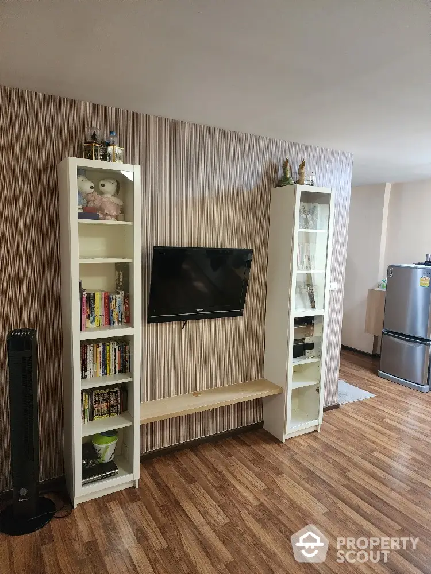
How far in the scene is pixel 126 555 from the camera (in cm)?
215

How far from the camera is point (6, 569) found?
204 centimetres

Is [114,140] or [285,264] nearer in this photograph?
[114,140]

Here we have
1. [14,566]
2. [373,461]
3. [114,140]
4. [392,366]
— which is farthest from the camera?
[392,366]

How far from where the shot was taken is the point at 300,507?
8.48 ft

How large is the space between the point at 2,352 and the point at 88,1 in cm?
199

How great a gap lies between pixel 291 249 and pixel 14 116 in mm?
2185

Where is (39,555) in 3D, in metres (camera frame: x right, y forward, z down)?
(-0.96, 2.13, 1.47)

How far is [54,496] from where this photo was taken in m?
2.63

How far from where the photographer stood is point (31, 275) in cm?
252

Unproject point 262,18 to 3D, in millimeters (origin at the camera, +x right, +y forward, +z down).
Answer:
(185, 1543, -1065)

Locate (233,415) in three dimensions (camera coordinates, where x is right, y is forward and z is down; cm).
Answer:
(16, 349, 115)

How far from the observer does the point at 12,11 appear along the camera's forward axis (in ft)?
5.04

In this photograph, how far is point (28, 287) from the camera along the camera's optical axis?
252 centimetres

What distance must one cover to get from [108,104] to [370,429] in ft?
11.7

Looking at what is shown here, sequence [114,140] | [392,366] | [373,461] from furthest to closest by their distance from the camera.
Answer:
[392,366] → [373,461] → [114,140]

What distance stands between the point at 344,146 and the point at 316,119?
3.01ft

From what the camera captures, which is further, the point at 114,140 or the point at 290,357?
the point at 290,357

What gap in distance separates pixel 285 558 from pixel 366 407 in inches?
94.6

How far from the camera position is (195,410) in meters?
2.94

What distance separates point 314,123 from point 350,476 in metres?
2.68

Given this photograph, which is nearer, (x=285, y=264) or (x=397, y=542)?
(x=397, y=542)

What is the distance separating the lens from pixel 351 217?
246 inches
